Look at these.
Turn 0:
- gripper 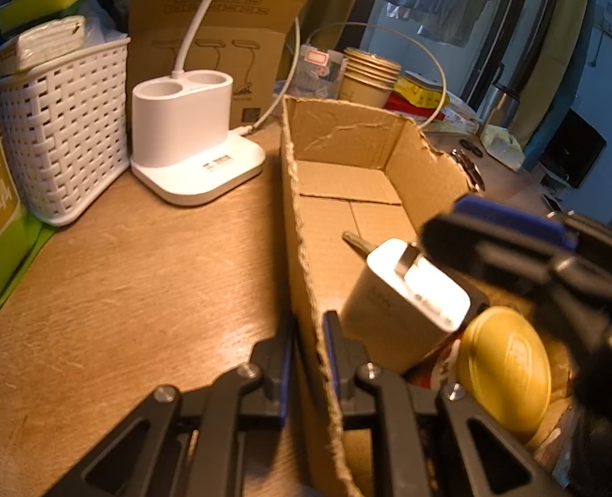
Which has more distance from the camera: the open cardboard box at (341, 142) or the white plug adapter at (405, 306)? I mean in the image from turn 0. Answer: The open cardboard box is the farther one.
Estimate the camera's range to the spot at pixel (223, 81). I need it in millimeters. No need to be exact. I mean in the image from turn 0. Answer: It's 197 millimeters away.
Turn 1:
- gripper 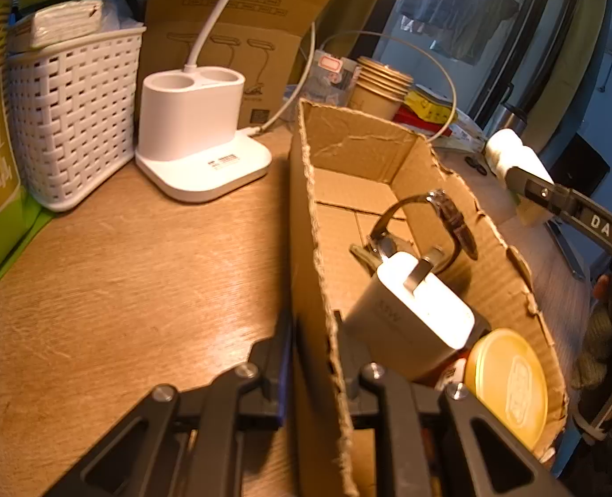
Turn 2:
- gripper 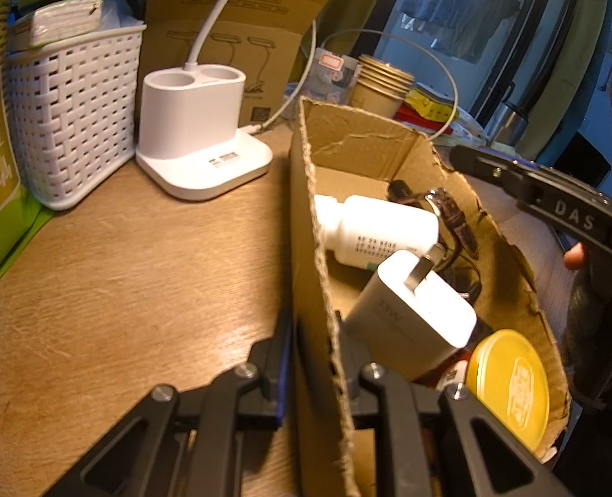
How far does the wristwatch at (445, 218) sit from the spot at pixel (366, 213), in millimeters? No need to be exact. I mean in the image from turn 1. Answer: Around 89 millimeters, point to point.
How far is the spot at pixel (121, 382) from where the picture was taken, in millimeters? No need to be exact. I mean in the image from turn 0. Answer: About 98 millimeters from the camera.
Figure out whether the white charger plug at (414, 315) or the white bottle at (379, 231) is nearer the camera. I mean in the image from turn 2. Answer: the white charger plug
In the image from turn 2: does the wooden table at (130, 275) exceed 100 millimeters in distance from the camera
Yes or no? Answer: yes
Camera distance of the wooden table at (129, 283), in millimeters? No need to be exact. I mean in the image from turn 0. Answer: 133 millimeters or so.
